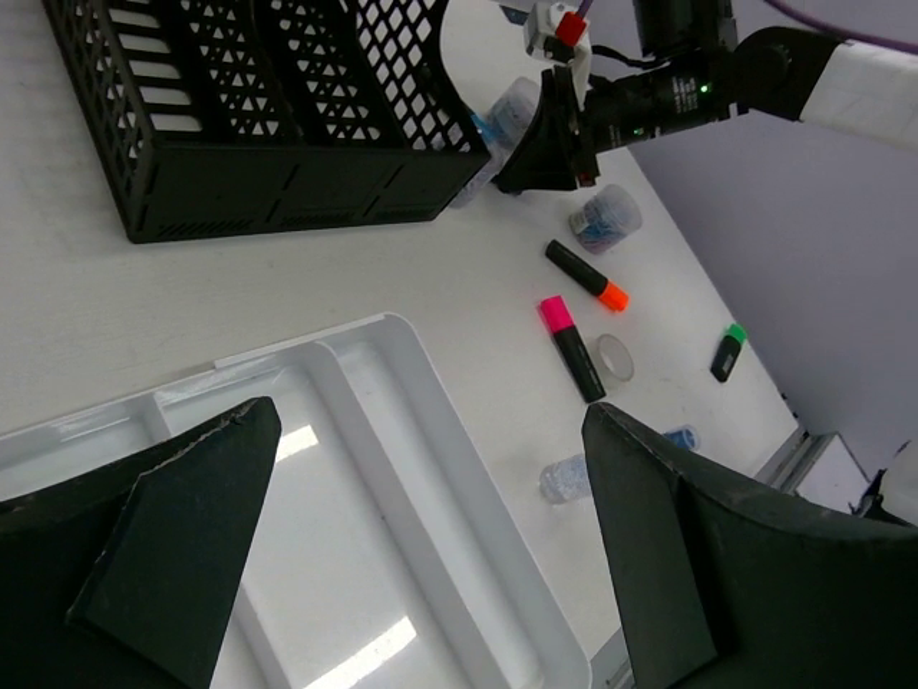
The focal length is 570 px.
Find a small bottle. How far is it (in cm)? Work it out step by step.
Location: (610, 216)
Endpoints: (580, 241), (633, 198)
Size in the image = √((633 − 580)² + (241 − 198)²) = 68 px
Real size ≈ 7.4 cm
Distance from the camera = focal length × real size ÷ size in the image = 570 × 7.4 ÷ 68 = 62.0 cm
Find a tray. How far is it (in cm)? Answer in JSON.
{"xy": [393, 574], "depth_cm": 34.4}
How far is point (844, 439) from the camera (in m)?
0.775
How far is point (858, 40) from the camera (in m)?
0.393
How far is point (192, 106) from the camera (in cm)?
40.6
